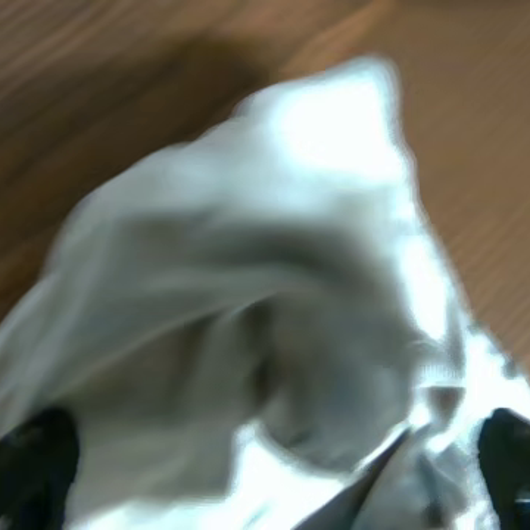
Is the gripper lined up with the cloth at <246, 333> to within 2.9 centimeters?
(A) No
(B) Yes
B
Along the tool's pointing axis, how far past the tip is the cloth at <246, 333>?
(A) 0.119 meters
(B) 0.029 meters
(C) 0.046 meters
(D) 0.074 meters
C
